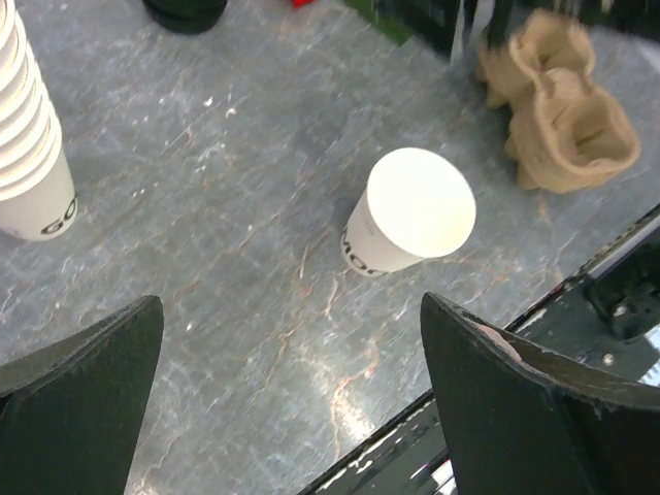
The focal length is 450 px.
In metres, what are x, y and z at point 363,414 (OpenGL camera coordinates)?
(0.028, -0.144, -0.389)

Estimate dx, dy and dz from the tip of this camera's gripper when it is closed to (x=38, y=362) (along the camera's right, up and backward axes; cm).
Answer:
(-4.5, -0.4, 6.3)

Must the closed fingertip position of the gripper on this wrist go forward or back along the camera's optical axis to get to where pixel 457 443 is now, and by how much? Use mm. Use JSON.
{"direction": "back", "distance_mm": 31}

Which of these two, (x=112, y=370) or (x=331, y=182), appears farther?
(x=331, y=182)

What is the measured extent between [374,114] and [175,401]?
1.161 feet

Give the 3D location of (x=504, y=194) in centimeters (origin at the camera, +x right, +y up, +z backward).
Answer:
(19.4, 5.9, -51.3)

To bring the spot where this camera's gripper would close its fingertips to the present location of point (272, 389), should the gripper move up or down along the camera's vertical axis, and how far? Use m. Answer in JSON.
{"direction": "down", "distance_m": 0.101}

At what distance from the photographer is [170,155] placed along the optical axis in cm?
41.5

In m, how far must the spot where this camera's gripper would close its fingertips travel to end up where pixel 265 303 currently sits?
0.252

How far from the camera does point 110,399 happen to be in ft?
0.333

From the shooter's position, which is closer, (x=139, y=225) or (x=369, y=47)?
(x=139, y=225)

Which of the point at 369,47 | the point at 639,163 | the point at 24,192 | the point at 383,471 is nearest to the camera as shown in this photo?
the point at 24,192

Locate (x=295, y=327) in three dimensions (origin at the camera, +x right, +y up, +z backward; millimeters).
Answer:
(-31, -71, -396)

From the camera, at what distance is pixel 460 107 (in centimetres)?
53.7

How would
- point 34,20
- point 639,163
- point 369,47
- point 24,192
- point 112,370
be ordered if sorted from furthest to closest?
1. point 639,163
2. point 369,47
3. point 34,20
4. point 24,192
5. point 112,370

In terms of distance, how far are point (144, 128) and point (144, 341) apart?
347 millimetres

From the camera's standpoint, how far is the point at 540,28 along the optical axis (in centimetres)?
52.4

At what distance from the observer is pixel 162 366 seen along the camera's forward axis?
0.354m

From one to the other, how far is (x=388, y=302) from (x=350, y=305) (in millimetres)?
39

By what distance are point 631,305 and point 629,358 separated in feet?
0.180

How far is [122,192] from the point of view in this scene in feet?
1.280

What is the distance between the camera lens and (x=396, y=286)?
43.7 centimetres

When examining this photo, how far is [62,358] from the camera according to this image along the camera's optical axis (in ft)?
0.286

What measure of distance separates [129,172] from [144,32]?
0.541 feet

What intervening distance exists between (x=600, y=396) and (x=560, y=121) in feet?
1.661

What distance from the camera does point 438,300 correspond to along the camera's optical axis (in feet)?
0.445

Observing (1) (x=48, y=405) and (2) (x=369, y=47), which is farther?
(2) (x=369, y=47)
